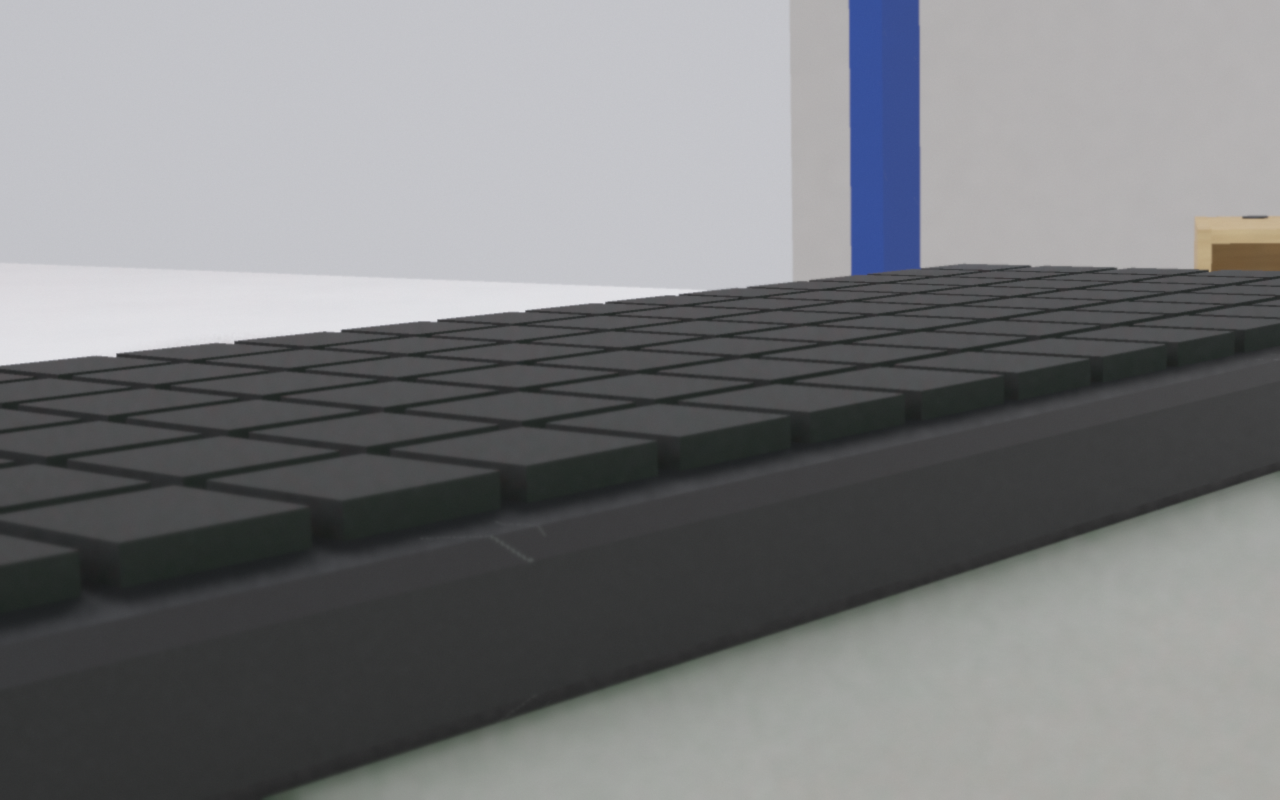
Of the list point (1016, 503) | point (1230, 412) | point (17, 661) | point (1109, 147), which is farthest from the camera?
point (1109, 147)

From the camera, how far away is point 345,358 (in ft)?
0.806

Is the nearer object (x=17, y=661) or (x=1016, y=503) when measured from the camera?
(x=17, y=661)

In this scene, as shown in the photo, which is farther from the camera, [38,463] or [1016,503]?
[1016,503]

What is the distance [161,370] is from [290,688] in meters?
0.114

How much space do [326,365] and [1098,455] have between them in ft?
0.301

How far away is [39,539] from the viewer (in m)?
0.136

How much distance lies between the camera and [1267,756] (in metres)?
0.135

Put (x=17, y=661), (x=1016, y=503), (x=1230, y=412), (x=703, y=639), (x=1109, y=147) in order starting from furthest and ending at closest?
(x=1109, y=147) → (x=1230, y=412) → (x=1016, y=503) → (x=703, y=639) → (x=17, y=661)

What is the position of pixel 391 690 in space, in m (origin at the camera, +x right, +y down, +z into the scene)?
(-0.017, 0.020, 0.136)

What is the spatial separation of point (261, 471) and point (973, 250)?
4.296m

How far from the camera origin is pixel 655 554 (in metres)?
0.156

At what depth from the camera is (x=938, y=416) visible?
204mm

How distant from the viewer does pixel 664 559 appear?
15.7 cm

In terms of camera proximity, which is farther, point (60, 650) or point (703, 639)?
point (703, 639)

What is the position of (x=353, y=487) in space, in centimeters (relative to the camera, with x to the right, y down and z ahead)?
(-2.1, 0.7, 15.0)

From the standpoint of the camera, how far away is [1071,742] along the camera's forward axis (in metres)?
0.139

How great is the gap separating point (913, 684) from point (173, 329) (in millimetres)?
371

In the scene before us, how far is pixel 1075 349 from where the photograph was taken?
0.238 metres

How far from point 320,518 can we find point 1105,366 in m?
0.115

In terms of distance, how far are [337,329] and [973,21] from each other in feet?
13.081

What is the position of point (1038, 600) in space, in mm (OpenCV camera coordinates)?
(36, 18, 183)

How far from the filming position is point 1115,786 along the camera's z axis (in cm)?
12.9
